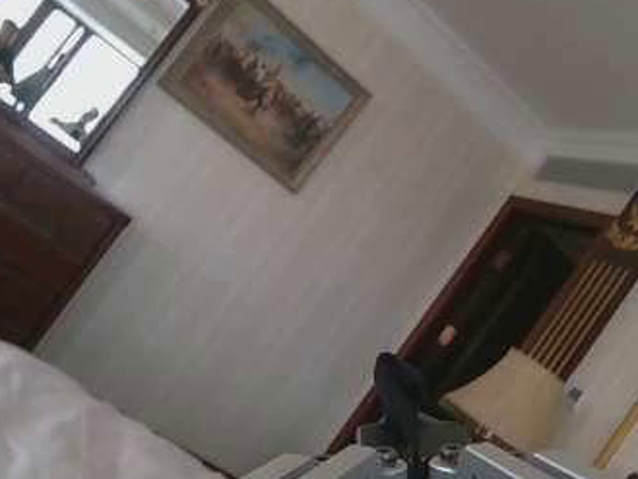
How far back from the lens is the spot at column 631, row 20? 265.4 cm
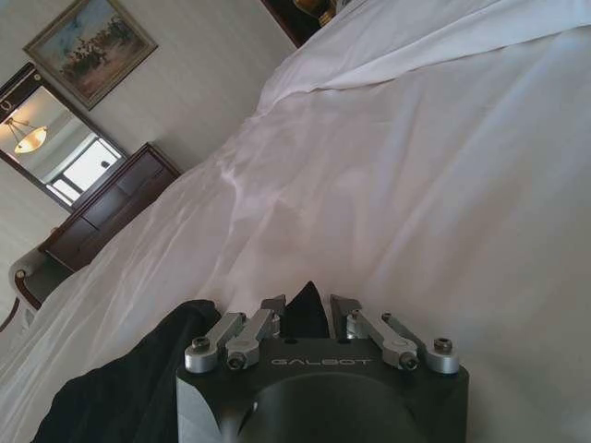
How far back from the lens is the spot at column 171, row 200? 105.5 cm
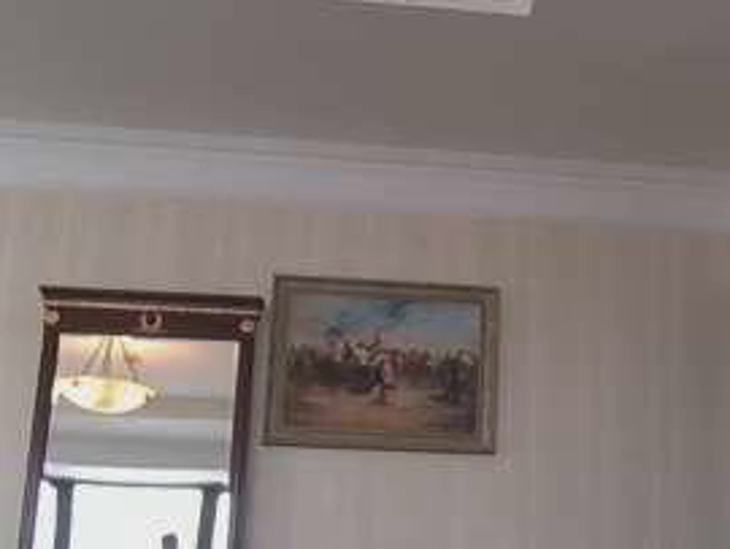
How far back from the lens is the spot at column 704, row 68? 326.3 cm
